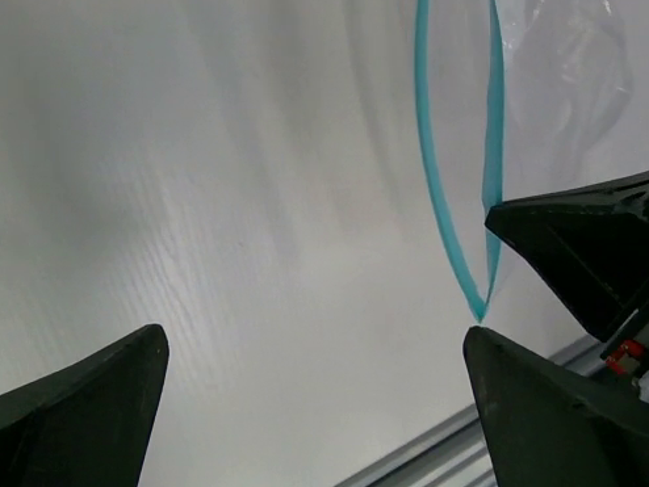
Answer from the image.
Q1. How far away from the viewer does the spot at pixel 222,130 sit?
A1. 316 mm

Q2. Guess how far the spot at pixel 593,275 is from the lens.
A2. 220 mm

Q3. camera to the spot at pixel 171,1 distance pls
A3. 292 mm

Q4. Between the spot at pixel 428,422 and the spot at pixel 171,1, how far is it?
A4. 374 mm

Q5. delta depth the spot at pixel 503,315 vs the spot at pixel 446,40?
A5. 79 mm

